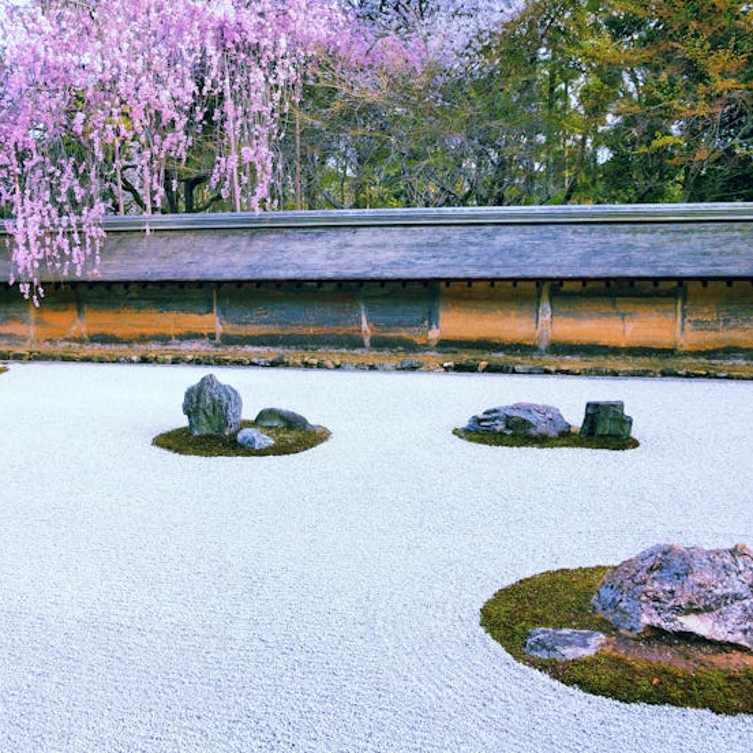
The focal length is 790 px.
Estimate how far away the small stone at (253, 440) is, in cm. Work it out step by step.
Endpoints: (235, 436), (275, 443)
True size ~ 30.8 cm
Size in the image = sqrt((275 - 235)**2 + (443 - 436)**2) = 41 px
Depth = focal length * true size / size in the image = 790 * 30.8 / 41 = 593.5 cm
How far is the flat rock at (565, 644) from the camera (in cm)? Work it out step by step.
Endpoints: (524, 642), (605, 644)
True size ~ 28.6 cm
Size in the image = sqrt((605 - 524)**2 + (644 - 642)**2) = 81 px
Depth = focal length * true size / size in the image = 790 * 28.6 / 81 = 278.9 cm
